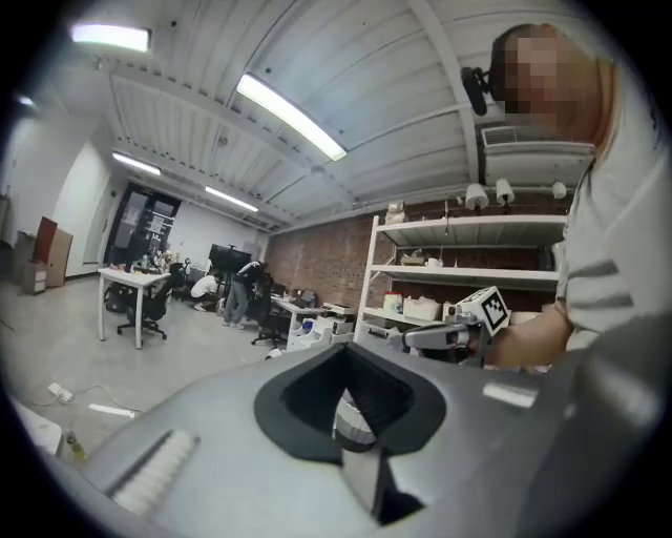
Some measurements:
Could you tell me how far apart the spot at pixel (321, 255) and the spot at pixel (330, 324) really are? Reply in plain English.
They're about 158 cm apart.

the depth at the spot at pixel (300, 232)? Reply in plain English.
Roughly 394 cm from the viewpoint.

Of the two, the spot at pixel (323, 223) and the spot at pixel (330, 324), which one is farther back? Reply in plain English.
The spot at pixel (323, 223) is farther.

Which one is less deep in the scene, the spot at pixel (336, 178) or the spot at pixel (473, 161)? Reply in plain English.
the spot at pixel (473, 161)

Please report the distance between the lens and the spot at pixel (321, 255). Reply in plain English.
The camera is 319 cm from the spot at pixel (321, 255).

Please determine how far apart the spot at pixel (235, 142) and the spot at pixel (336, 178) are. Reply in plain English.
My estimate is 166 cm.

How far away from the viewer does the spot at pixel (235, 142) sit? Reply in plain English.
Looks like 172 cm.

